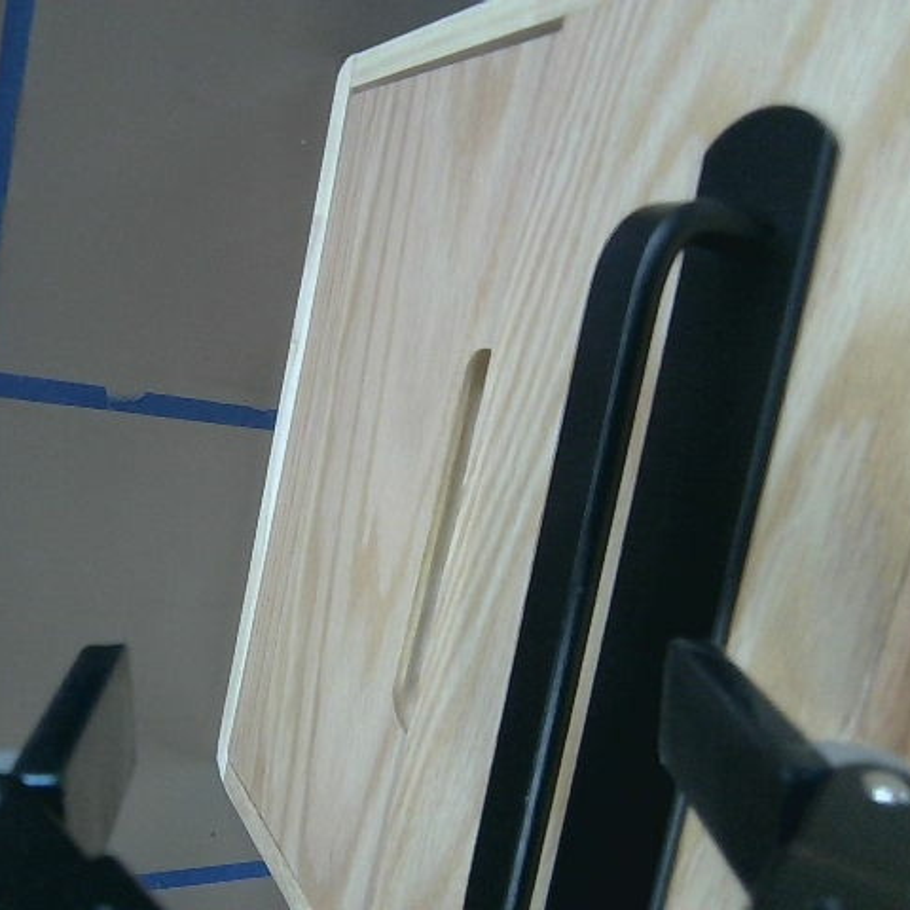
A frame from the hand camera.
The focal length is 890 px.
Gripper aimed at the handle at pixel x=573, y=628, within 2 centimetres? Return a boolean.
false
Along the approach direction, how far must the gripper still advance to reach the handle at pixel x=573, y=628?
1.0 centimetres
